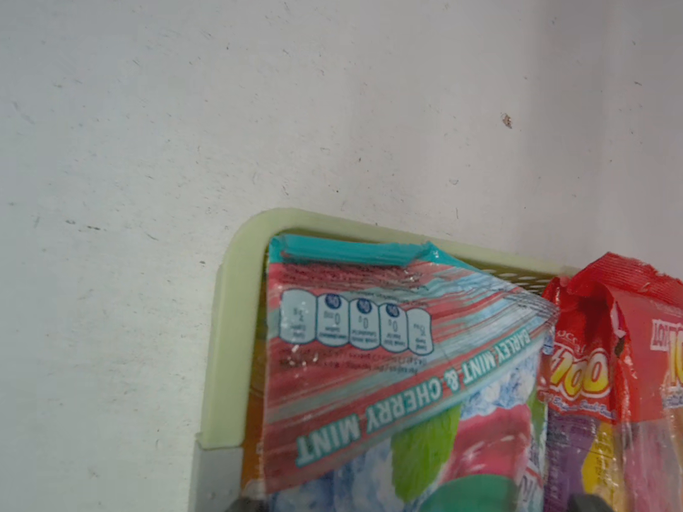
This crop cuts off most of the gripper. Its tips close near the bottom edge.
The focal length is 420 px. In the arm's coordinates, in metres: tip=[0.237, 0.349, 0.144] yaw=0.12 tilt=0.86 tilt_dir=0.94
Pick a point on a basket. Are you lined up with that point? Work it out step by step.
Basket: at (223, 331)
Going straight down, the gripper lands at: (370, 498)
Gap right in the picture ≈ -0.026 m
Gap up in the picture ≈ 0.036 m
Picture right, in the arm's axes = (cos(yaw), sin(yaw)) = (cos(0.12), sin(0.12)) = (0.993, 0.120)
Picture up, in the arm's axes = (-sin(yaw), cos(yaw)) = (-0.120, 0.993)
Move = gap right * picture right + gap up * picture up = -0.026 * (0.993, 0.120) + 0.036 * (-0.120, 0.993) = (-0.030, 0.033) m
Goal = tip + move = (0.237, 0.349) + (-0.030, 0.033) = (0.207, 0.382) m
Length of the move = sqrt((-0.030)^2 + 0.033^2) = 0.045 m
Lined up (within 0.02 m)? 0.045 >= 0.02, so no
